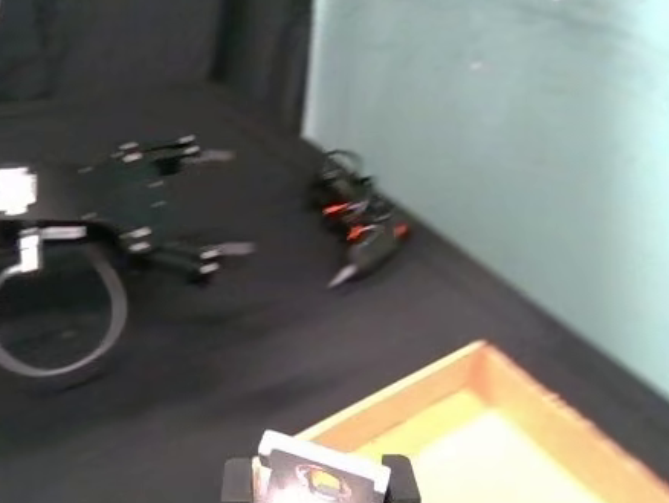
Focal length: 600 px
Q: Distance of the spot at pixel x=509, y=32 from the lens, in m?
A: 0.805 metres.
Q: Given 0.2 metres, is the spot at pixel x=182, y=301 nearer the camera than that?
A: No.
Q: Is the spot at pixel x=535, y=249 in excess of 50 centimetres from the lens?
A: Yes.
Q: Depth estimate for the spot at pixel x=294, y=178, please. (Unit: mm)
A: 642 millimetres.
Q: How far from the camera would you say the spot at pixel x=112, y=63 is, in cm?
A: 81.4 centimetres.
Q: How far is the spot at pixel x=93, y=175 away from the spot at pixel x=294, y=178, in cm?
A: 31.3 centimetres.
